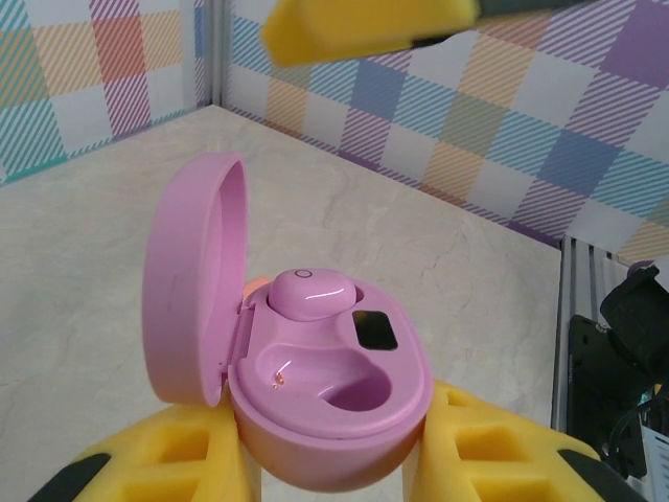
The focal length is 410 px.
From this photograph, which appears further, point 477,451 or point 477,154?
point 477,154

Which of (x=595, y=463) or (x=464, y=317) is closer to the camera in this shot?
(x=595, y=463)

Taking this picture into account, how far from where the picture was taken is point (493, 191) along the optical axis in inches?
28.60

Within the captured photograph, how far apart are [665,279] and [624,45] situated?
364mm

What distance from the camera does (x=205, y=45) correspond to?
796 mm

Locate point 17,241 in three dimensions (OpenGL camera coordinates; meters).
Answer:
(-0.355, 0.013, -0.462)

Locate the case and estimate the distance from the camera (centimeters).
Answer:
[332, 392], 7.4 centimeters

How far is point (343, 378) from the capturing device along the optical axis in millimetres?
76

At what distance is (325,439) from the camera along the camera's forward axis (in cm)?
6.3

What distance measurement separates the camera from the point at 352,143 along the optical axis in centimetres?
80.4

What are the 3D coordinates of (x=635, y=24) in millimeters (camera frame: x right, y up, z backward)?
(401, 298, -533)

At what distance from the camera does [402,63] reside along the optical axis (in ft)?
2.255

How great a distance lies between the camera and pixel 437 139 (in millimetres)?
727

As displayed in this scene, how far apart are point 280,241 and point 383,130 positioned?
1.121 feet

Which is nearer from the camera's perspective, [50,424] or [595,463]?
[595,463]

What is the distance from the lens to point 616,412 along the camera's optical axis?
1.394ft

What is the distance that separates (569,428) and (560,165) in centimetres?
42.2

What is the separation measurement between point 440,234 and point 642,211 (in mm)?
322
